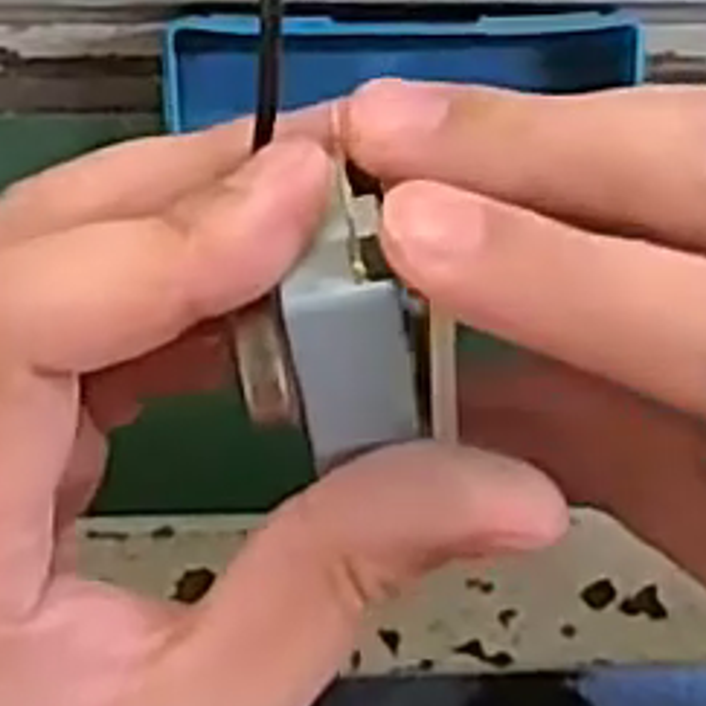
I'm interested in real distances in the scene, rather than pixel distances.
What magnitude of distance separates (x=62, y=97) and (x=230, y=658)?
0.221 meters

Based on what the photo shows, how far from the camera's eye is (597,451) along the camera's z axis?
23.0 centimetres

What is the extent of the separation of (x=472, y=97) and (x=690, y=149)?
2.8 centimetres

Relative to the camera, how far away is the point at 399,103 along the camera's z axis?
20.7 cm

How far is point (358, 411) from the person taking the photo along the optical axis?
0.699ft

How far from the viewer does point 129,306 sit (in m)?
0.192

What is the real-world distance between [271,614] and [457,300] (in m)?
0.050

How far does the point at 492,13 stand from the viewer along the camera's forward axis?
382 millimetres

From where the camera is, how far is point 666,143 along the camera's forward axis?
198 mm

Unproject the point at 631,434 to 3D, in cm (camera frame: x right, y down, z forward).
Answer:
(3.9, 1.1, 22.9)

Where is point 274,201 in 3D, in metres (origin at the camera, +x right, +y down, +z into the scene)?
(-0.009, -0.018, 0.194)

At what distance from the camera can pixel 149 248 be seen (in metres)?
0.192

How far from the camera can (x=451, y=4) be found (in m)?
0.381

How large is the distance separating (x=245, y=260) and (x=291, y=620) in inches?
1.95

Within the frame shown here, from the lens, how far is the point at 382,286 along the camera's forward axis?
198mm

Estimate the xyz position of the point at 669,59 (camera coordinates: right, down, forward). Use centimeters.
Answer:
(8.0, -7.5, 41.1)
